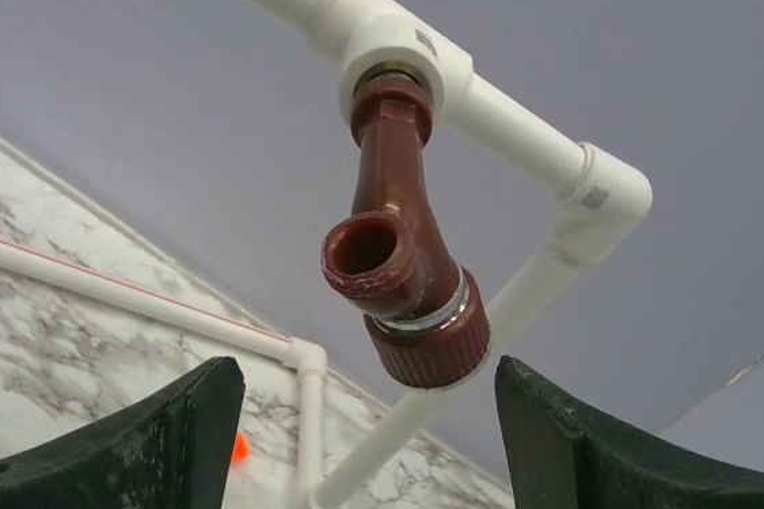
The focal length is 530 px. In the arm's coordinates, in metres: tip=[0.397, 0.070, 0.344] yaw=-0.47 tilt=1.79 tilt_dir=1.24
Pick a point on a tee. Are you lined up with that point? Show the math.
Tee: at (396, 54)
Going straight down, the gripper lands at: (366, 372)
Offset right in the image ≈ -0.029 m, after correcting for the viewing angle (in raw pixels, the point is right of the landing spot)
Offset up in the image ≈ 0.077 m
Image right, in the arm's axes = (cos(yaw), sin(yaw)) = (cos(-0.47), sin(-0.47)) = (0.892, -0.453)
Image up, in the arm's axes = (-sin(yaw), cos(yaw)) = (0.453, 0.892)
Move = offset right × image right + offset up × image up = -0.029 × (0.892, -0.453) + 0.077 × (0.453, 0.892) = (0.009, 0.082) m
New position = tip + move = (0.397, 0.070) + (0.009, 0.082) = (0.406, 0.152) m
Distance to move = √(0.009² + 0.082²) = 0.082 m
Lined up (within 0.02 m)? 0.082 ≥ 0.02, so no
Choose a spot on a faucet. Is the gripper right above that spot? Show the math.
Faucet: at (403, 265)
Going straight down, the gripper lands at: (366, 372)
Offset right in the image ≈ -0.018 m, after correcting for the viewing angle (in raw pixels, the point is right of the landing spot)
Offset up in the image ≈ -0.022 m, after correcting for the viewing angle (in raw pixels, the point is above the landing spot)
Image right, in the arm's axes = (cos(yaw), sin(yaw)) = (cos(-0.47), sin(-0.47)) = (0.892, -0.453)
Image up, in the arm's axes = (-sin(yaw), cos(yaw)) = (0.453, 0.892)
Move = offset right × image right + offset up × image up = -0.018 × (0.892, -0.453) + (-0.022) × (0.453, 0.892) = (-0.026, -0.011) m
New position = tip + move = (0.397, 0.070) + (-0.026, -0.011) = (0.371, 0.059) m
Distance to move = √((-0.026)² + (-0.011)²) = 0.028 m
Lined up (within 0.02 m)? 0.028 ≥ 0.02, so no
